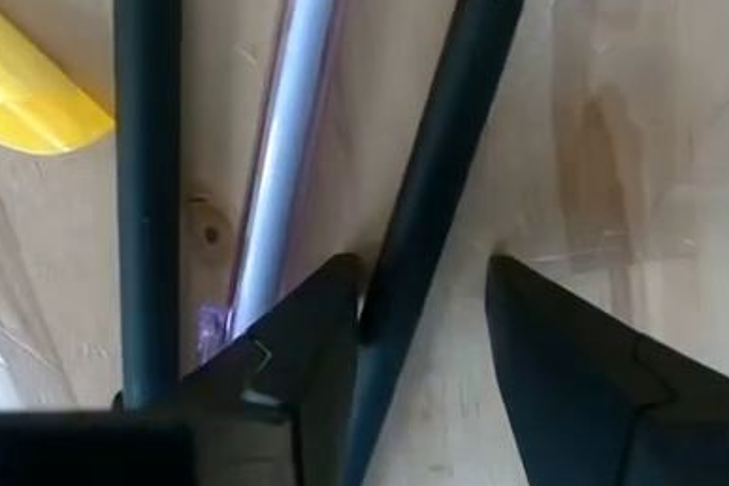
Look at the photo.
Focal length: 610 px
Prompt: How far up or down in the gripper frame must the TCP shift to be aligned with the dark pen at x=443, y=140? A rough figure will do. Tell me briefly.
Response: It's 3 centimeters up.

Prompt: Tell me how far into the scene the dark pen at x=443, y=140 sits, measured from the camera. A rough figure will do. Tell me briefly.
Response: 9 centimeters from the camera.

